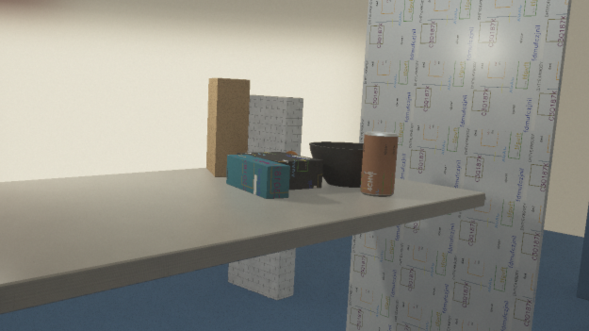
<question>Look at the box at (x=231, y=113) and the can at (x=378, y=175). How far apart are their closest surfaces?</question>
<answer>270 mm.</answer>
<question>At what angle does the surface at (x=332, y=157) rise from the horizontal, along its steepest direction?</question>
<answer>70 degrees.</answer>
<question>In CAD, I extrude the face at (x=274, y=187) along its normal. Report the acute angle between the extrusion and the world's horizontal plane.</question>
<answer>0 degrees.</answer>
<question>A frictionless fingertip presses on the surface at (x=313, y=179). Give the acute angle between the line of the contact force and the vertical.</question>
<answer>90 degrees.</answer>
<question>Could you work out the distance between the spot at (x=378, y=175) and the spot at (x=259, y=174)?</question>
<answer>232 mm.</answer>
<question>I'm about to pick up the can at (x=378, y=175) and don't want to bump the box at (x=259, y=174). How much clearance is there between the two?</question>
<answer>165 mm.</answer>
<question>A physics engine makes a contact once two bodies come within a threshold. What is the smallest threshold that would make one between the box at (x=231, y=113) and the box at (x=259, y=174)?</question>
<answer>80 mm.</answer>
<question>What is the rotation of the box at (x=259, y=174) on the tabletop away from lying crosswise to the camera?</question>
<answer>60 degrees.</answer>
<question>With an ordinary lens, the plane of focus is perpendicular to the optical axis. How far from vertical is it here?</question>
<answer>7 degrees.</answer>
